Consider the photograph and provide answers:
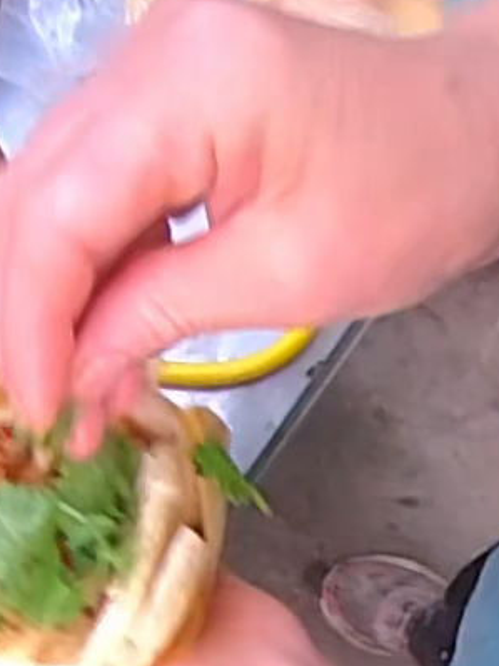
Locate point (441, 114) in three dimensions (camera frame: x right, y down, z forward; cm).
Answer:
(3.7, -4.1, 21.0)

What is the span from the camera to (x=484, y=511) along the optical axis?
1198 mm

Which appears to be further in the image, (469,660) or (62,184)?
(469,660)

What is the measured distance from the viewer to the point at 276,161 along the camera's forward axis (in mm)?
197

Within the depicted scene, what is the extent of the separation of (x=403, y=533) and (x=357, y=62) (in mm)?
1035

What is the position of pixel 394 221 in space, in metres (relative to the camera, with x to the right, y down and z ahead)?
(0.028, -0.021, 0.206)

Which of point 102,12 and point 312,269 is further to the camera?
point 102,12

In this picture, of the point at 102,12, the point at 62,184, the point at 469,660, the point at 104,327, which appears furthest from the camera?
the point at 469,660

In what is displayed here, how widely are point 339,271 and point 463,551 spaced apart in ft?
3.423

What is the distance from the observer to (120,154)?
0.622 ft

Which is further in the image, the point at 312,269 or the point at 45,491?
the point at 45,491

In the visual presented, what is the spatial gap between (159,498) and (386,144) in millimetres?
97

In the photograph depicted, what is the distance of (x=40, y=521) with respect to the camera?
238 millimetres

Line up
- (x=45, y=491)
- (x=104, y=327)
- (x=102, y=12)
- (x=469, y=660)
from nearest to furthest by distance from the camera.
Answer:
(x=104, y=327) → (x=45, y=491) → (x=102, y=12) → (x=469, y=660)

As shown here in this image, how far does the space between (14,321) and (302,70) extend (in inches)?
2.74

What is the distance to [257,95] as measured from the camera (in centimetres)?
19.1

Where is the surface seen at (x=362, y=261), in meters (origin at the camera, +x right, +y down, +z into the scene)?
(0.022, -0.013, 0.205)

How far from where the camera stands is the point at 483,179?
21.4 cm

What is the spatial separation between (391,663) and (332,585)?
12.5 centimetres

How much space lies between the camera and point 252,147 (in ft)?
0.641

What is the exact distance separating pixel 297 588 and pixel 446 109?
1.004 meters

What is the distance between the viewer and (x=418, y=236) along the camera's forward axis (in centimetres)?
20.9

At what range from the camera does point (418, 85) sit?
209mm
